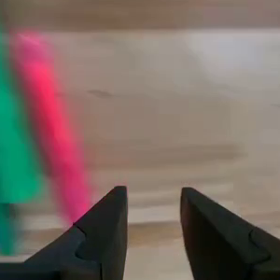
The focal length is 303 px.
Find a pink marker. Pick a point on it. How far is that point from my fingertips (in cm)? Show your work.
Where the fingertips would meet: at (159, 202), depth ≈ 11.0 cm
Pink marker: at (52, 119), depth ≈ 12.2 cm
Ahead = object depth - fingertip depth = 12.2 - 11.0 = 1.2 cm
Right of the fingertips ≈ -4.2 cm
Down from the fingertips ≈ -3.1 cm
Total distance = √(ahead² + right² + down²) = √(1.2² + (-4.2)² + (-3.1)²) = 5.4 cm
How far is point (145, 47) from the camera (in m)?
0.12
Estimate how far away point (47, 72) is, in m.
0.12
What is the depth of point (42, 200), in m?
0.14
